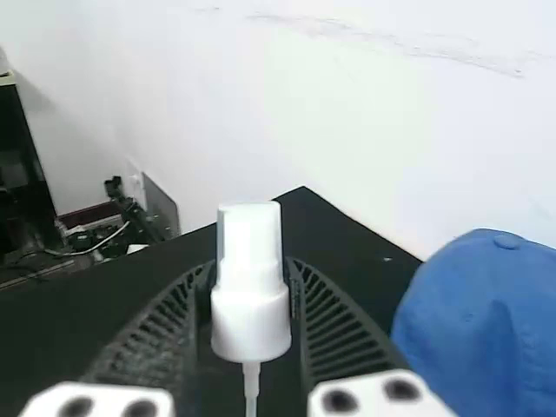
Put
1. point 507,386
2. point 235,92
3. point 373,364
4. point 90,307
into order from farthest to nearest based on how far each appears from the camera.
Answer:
point 235,92, point 90,307, point 507,386, point 373,364

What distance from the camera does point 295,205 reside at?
565mm

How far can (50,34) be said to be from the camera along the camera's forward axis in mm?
1346

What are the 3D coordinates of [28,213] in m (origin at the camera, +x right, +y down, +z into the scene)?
(-1.042, 0.038, 1.687)

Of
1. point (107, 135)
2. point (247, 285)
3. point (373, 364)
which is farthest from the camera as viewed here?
point (107, 135)

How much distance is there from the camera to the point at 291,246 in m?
0.489

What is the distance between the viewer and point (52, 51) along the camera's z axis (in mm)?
1377

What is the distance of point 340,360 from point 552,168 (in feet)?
1.160

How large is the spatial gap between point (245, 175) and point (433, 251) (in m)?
0.414

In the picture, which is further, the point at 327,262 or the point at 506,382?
the point at 327,262

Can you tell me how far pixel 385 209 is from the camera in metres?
0.516

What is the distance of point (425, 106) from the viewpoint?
43.0 centimetres

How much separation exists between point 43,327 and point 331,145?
0.408 meters

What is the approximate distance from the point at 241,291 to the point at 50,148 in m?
1.706

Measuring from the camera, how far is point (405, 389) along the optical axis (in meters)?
0.078

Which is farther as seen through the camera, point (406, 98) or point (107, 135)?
point (107, 135)

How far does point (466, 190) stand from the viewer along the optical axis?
16.51 inches

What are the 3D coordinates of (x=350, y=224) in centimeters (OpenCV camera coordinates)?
(10.4, 2.7, 52.6)

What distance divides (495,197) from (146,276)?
0.373m

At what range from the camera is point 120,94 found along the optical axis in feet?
4.202

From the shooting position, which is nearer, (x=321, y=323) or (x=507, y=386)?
(x=321, y=323)

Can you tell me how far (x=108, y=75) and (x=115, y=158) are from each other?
371 mm

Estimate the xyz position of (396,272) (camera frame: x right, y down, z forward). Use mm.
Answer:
(140, 77, 447)
